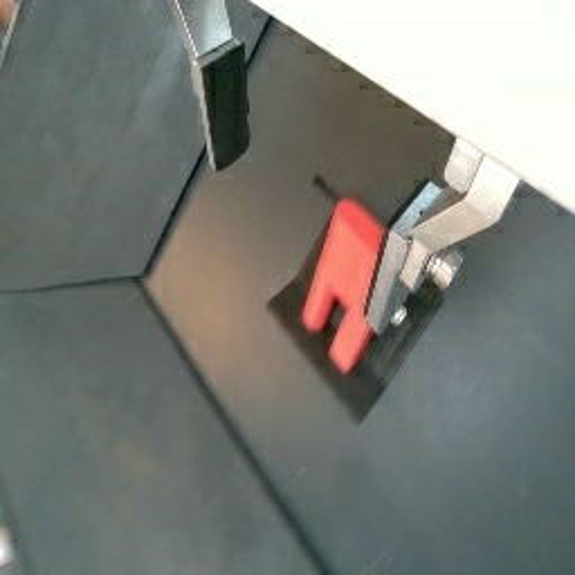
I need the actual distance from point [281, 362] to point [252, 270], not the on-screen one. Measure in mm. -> My estimate is 83 mm.
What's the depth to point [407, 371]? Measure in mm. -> I'd say 319 mm.
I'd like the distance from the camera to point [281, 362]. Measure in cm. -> Looks like 37.5 cm.
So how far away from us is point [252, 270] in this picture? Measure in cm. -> Roughly 39.4 cm from the viewpoint.
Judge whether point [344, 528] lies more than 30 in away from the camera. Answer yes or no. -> No.
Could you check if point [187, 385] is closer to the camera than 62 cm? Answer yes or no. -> Yes.
